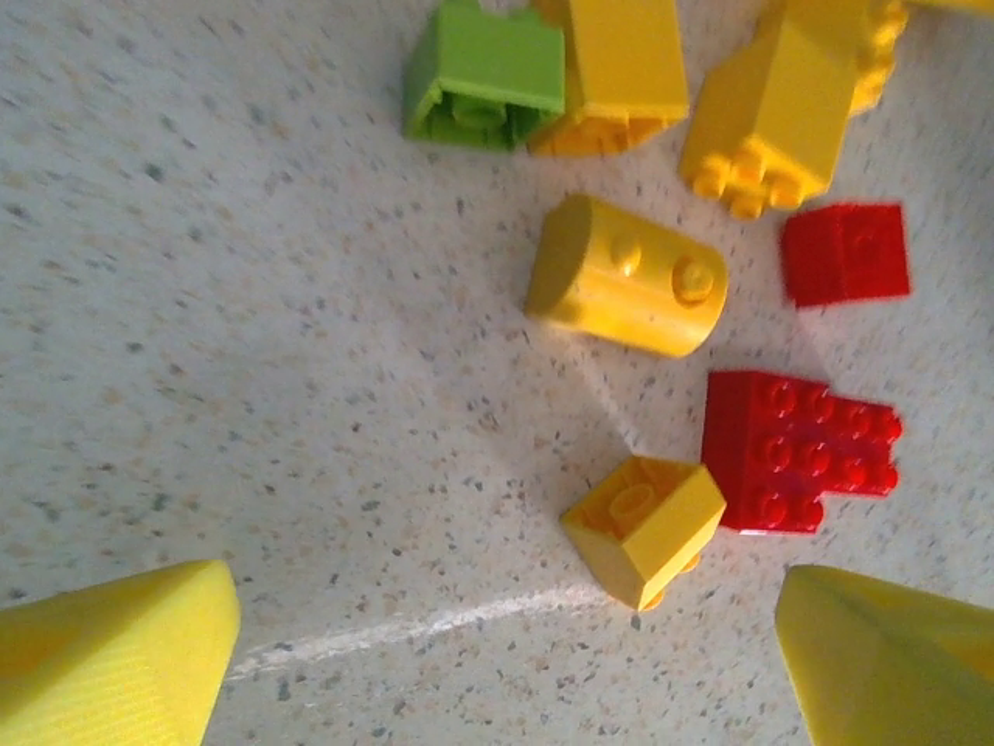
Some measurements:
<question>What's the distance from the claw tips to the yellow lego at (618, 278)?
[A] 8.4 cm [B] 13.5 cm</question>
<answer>[A] 8.4 cm</answer>
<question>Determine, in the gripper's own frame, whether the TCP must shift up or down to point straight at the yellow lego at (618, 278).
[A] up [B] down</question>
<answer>[A] up</answer>
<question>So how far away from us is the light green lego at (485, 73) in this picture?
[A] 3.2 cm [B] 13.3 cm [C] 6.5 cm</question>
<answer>[B] 13.3 cm</answer>
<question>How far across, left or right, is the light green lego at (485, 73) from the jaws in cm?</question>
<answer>0.5 cm left</answer>
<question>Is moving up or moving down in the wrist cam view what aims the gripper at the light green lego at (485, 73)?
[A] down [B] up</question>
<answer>[B] up</answer>
